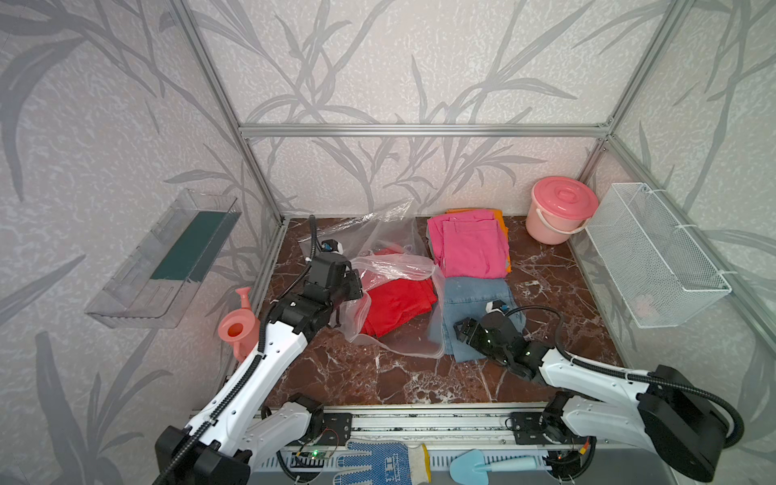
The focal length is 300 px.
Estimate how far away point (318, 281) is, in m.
0.558
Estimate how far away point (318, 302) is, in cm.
56.3
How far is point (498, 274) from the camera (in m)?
1.010
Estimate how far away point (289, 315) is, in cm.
51.1
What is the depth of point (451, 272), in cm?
98.9
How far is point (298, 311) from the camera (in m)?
0.515
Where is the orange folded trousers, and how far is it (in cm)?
(501, 223), 115.2 cm
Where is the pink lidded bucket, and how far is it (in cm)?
(548, 221), 102.3 cm
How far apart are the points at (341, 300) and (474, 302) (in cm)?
45.5
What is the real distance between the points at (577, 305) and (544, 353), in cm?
45.6
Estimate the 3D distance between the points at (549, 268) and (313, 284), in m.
0.857
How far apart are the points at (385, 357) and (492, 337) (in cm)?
34.5
